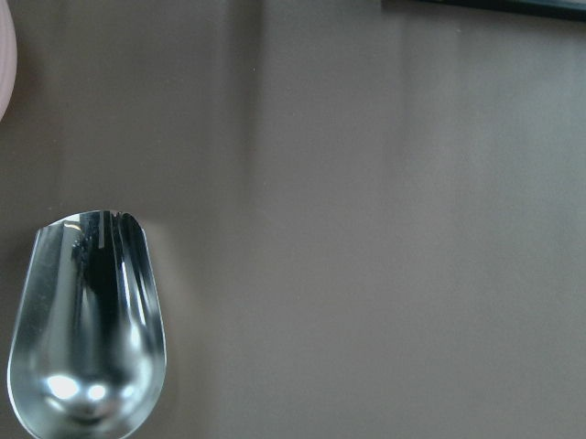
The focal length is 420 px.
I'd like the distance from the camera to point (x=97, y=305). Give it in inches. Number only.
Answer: 10.7
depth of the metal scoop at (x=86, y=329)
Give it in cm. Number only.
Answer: 26.9
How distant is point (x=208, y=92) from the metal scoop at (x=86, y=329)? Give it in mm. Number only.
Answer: 175
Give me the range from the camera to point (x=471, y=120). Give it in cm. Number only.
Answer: 30.2
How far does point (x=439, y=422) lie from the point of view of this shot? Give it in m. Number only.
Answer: 0.309
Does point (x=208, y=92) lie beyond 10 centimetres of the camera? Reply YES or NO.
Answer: YES
